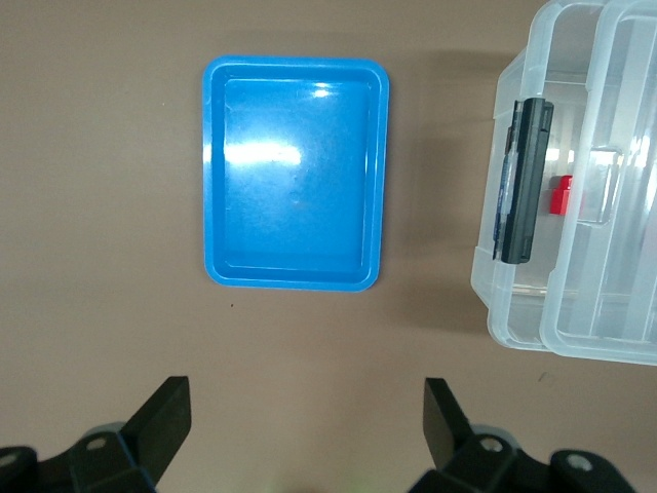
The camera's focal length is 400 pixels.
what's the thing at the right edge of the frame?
It's a clear plastic storage box with a dark latch on its side.
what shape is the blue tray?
It's a rectangle with rounded corners.
64 cm forward along the gripper axis — would that still leave it short of the box near <493, 297>?
No.
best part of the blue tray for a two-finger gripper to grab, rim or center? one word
Rim
